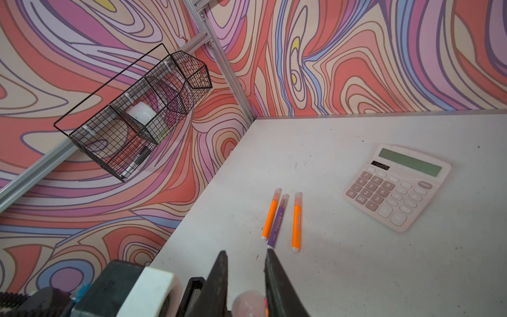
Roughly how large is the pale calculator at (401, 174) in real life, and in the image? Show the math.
True size ≈ 14.9 cm
Edges: (372, 217), (417, 152)
Size in pixels = √((417 - 372)² + (217 - 152)²) = 79 px
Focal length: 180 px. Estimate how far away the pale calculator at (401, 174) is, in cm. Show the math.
Depth = focal length · true size / size in pixels = 180 · 14.9 / 79 = 33.9 cm
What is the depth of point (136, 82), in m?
0.511
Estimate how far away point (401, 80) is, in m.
0.452
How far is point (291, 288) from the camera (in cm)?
6.7
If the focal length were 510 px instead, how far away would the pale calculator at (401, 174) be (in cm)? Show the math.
Depth = focal length · true size / size in pixels = 510 · 14.9 / 79 = 96.2 cm
